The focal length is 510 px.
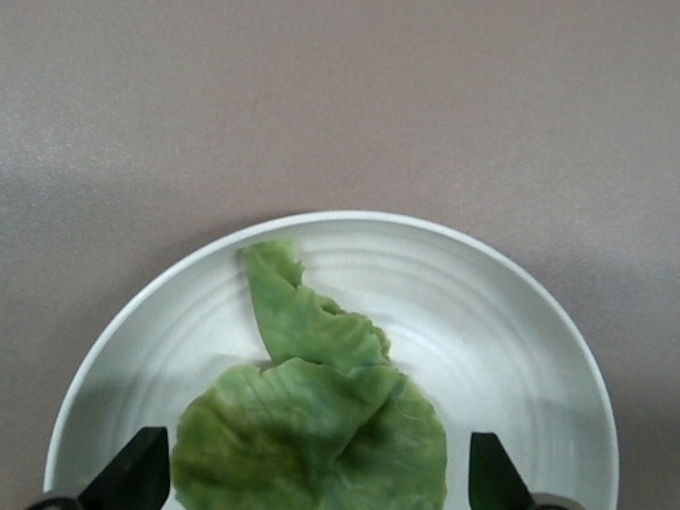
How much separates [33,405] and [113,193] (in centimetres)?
8.3

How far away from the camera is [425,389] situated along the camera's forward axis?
0.628ft

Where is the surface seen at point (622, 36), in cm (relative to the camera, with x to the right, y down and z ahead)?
(11.2, -8.7, 20.0)

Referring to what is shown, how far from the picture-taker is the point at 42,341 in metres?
0.186

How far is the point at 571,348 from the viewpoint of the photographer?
0.178 meters

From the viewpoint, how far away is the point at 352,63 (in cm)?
19.0

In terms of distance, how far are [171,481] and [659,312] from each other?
0.649 ft

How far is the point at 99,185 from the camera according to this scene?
185mm

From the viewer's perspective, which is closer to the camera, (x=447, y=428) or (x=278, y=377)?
(x=278, y=377)

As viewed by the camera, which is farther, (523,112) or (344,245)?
(523,112)

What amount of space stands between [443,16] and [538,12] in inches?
1.50

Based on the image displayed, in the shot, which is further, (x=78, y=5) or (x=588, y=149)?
(x=588, y=149)

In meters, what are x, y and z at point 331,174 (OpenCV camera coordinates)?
(-0.003, -0.030, 0.192)

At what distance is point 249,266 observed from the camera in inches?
6.72

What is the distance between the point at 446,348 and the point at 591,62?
0.126 m

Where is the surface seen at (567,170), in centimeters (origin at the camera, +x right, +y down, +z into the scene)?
(9.0, -3.3, 20.1)

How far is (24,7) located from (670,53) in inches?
9.57

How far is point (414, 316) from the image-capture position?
18.7cm

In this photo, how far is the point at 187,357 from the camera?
178mm

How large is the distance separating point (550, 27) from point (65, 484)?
0.237 m

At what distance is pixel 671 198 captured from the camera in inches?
8.10
